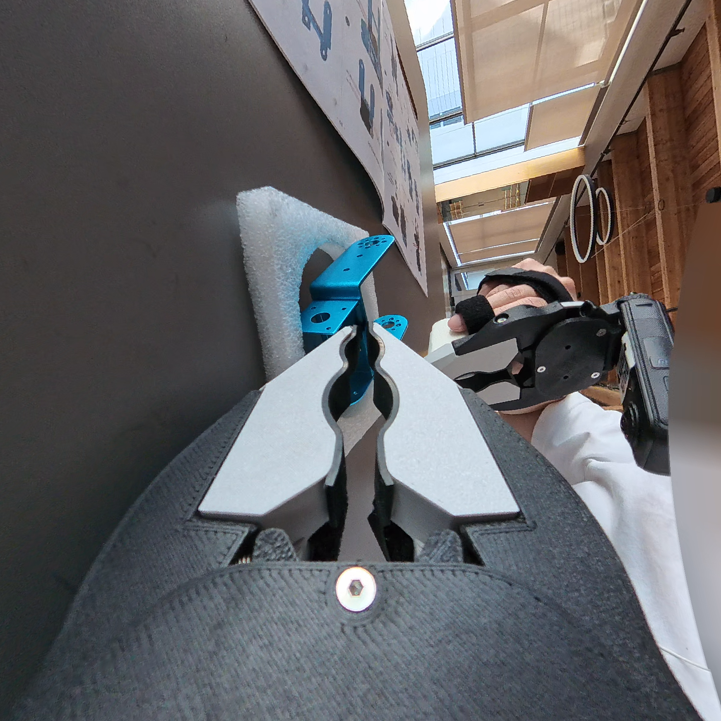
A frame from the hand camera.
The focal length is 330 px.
What is the distance between the surface at x=6, y=62 and the surface at x=318, y=43, measured point to point? Report lengths in millimetres. Spell it out.
Answer: one hundred eighty-five millimetres
What depth would a depth sensor at the camera report for the surface at x=6, y=62? Report lengths in millimetres. Spell it out.
Answer: sixty-five millimetres
Give the 3D distance separating the surface at x=705, y=180 and the surface at x=706, y=49. Report lengths in millimetres. Spell it out.
Answer: one thousand two hundred forty-three millimetres
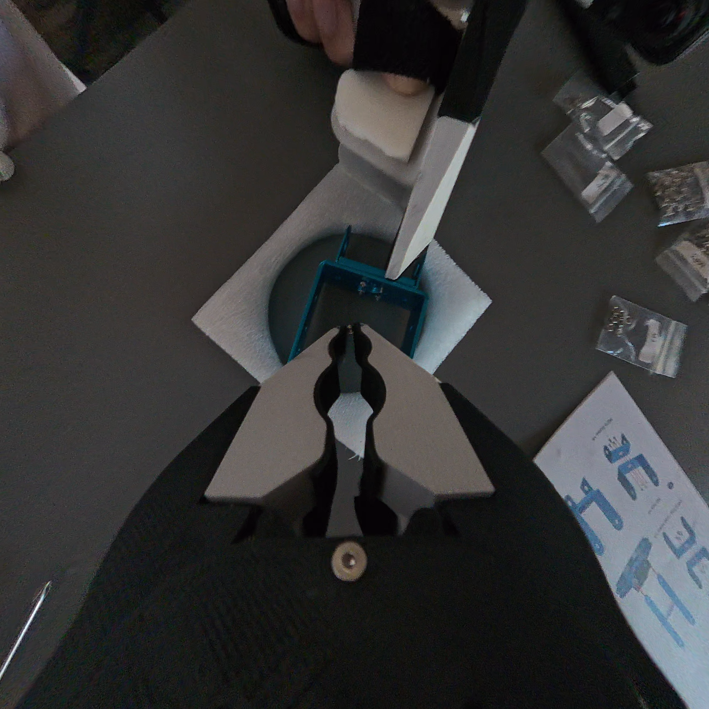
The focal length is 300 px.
What is the distance between the surface at x=39, y=19 and the surface at x=680, y=481, measured point to point? Report lengths in millimetres. Spell it out.
Answer: one thousand eight hundred eighty-nine millimetres
What depth would a depth sensor at the camera report for the surface at x=203, y=392? Report lengths in millimetres. Spell it out.
Answer: one hundred fifty-eight millimetres
Give the 3D distance separating the surface at x=236, y=209 and the surface at x=203, y=392. Report lengths in millimetres. Spell it out.
Answer: one hundred millimetres
